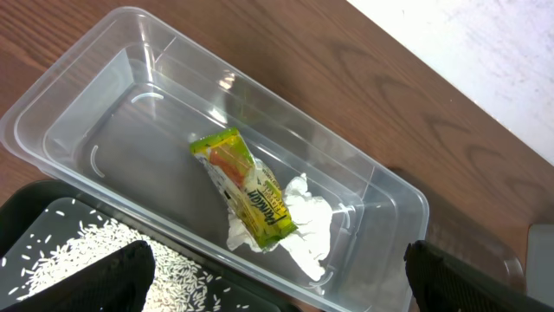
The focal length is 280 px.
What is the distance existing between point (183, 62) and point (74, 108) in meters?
0.096

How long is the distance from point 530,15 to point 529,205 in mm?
326

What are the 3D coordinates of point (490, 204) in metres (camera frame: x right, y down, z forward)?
(0.350, 0.079, 0.462)

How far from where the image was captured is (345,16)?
1.469 feet

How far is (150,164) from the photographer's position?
28.7 centimetres

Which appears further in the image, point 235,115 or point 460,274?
point 235,115

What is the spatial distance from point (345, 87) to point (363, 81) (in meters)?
0.036

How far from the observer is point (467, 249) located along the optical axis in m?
0.416

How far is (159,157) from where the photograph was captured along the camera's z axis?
0.958 feet

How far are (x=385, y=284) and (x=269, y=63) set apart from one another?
0.290m

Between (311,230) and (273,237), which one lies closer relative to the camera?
(273,237)

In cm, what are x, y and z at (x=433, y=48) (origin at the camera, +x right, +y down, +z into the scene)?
(25.5, -18.0, 46.3)

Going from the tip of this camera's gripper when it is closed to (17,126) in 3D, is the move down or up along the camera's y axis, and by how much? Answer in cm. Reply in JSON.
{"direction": "up", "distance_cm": 5.2}

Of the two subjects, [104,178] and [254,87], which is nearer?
[254,87]

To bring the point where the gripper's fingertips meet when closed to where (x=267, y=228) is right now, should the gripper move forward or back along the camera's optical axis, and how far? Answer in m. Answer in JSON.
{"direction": "forward", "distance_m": 0.165}

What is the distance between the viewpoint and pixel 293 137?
0.299 metres

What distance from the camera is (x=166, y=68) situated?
276mm

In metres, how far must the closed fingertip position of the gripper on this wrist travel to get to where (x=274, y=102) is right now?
0.179

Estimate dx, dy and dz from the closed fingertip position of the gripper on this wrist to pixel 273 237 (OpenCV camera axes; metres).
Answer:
(-0.004, 0.040, 0.161)

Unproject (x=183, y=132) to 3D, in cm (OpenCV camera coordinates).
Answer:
(-10.6, -2.7, 30.8)

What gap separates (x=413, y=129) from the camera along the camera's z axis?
17.27 inches

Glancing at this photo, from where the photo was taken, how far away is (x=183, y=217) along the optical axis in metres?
0.285

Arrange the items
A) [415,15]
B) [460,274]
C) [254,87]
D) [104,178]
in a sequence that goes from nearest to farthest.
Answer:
[460,274] < [254,87] < [104,178] < [415,15]

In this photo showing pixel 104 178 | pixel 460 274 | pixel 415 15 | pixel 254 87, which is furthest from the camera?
pixel 415 15

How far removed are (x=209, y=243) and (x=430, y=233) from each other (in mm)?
335

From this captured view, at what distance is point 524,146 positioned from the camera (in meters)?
0.538
